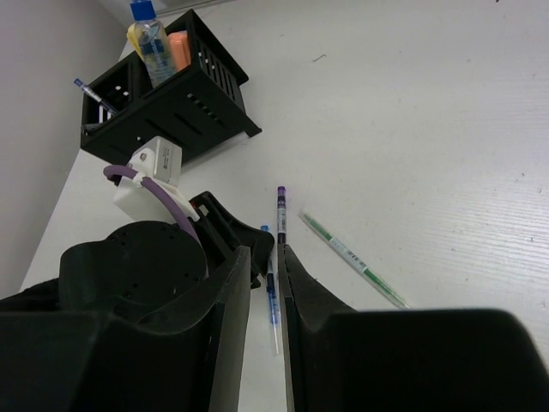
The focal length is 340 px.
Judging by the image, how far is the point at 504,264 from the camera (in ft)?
0.931

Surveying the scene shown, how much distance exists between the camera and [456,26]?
1.228 ft

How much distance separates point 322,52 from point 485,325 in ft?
1.560

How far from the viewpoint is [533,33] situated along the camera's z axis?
13.14 inches

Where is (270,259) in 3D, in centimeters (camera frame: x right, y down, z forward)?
(-0.6, 5.8, 38.4)

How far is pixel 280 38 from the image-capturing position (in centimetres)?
49.8

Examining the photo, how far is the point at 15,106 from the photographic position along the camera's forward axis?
0.616 m

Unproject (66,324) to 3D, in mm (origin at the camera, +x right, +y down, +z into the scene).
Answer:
(-21, 12, 33)

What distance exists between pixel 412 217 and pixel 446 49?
7.76 inches

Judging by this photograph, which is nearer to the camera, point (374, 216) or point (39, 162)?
point (374, 216)

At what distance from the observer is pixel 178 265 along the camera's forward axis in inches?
7.12

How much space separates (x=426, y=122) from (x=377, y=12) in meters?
0.181

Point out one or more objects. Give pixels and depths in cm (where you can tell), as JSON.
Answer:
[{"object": "blue-capped clear tube", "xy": [152, 44]}, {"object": "orange marker", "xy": [179, 46], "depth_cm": 37.3}, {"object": "blue pen", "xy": [272, 296], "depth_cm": 36.7}, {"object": "yellowish stick", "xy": [135, 34], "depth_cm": 36.7}]

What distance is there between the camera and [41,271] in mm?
589

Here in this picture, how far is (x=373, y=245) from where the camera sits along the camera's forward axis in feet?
1.114

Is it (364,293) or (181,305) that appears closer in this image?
(181,305)

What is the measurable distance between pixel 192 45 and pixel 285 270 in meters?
0.339

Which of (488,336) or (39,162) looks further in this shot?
(39,162)
